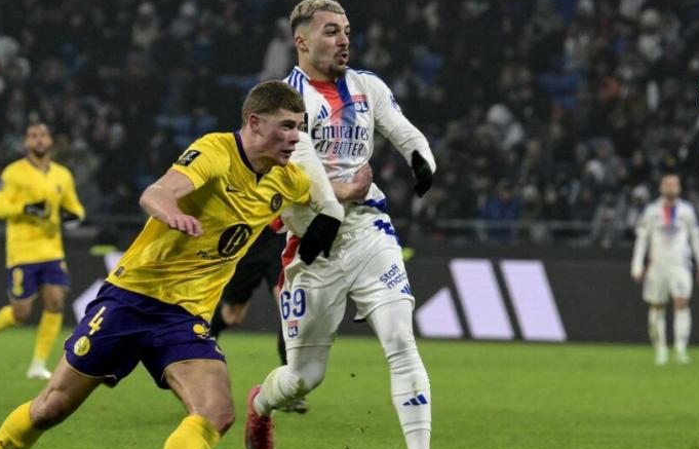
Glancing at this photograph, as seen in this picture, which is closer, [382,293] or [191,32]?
[382,293]

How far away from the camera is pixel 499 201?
124 feet

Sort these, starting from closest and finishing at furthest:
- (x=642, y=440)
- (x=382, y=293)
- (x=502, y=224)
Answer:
(x=382, y=293), (x=642, y=440), (x=502, y=224)

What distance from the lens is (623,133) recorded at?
39.9 metres

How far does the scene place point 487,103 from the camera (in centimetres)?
4214

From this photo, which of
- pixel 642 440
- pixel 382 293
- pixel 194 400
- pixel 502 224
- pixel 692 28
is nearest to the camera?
pixel 194 400

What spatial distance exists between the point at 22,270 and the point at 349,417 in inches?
282

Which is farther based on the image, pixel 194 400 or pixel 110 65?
pixel 110 65

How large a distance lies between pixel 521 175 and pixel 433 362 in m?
10.1

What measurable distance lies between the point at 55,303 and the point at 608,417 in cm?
751

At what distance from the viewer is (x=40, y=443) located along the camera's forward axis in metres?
15.8

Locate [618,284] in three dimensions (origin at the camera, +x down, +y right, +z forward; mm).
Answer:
(789, 3565, 34740)

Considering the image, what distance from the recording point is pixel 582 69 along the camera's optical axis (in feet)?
140

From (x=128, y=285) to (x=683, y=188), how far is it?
27.2 m

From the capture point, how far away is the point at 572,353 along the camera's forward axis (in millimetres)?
31997

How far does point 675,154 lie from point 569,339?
4543 millimetres

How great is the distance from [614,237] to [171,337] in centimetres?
2606

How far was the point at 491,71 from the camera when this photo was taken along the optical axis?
42784mm

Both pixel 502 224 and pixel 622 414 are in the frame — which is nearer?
pixel 622 414

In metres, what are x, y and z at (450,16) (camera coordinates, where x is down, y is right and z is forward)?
(-3.51, 1.70, 44.40)

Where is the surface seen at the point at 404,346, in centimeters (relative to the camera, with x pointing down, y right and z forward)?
(60, 27, 1287)

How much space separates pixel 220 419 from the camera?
33.4ft

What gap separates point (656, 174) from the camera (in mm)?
38001
